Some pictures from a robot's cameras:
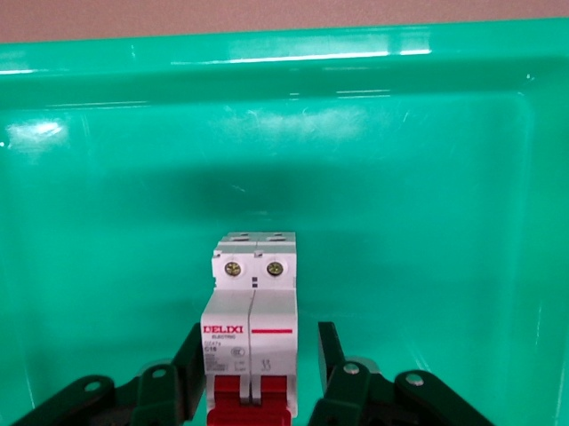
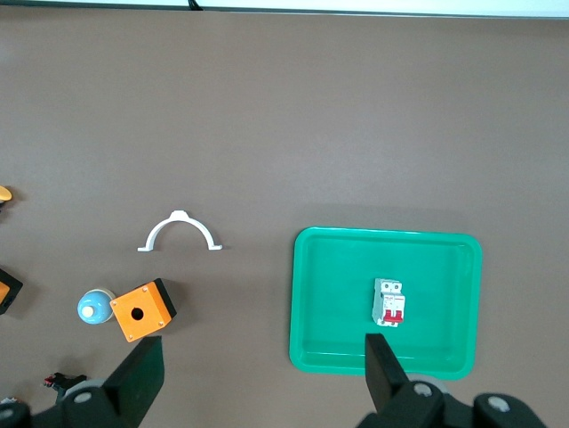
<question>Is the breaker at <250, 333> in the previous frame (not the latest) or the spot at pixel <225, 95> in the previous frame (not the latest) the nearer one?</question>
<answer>The breaker at <250, 333> in the previous frame (not the latest).</answer>
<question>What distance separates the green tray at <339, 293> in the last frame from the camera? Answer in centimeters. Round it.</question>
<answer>64 cm.</answer>
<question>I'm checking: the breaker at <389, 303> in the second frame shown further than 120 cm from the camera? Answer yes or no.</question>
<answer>No.</answer>
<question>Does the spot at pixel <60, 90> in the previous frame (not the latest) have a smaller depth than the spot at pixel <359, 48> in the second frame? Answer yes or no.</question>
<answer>Yes.</answer>
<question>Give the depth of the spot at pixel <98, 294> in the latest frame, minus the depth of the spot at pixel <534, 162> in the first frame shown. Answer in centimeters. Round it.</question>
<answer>45 cm.</answer>
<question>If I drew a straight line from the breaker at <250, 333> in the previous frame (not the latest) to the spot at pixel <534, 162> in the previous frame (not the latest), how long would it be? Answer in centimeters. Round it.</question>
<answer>16 cm.</answer>
